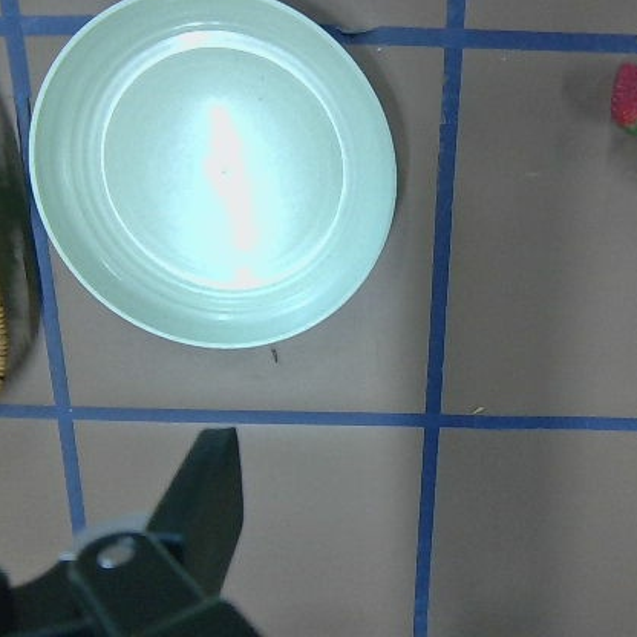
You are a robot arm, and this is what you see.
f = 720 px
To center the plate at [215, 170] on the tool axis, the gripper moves 12.3 cm left and 4.1 cm up.
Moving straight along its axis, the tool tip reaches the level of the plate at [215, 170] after 25.5 cm.
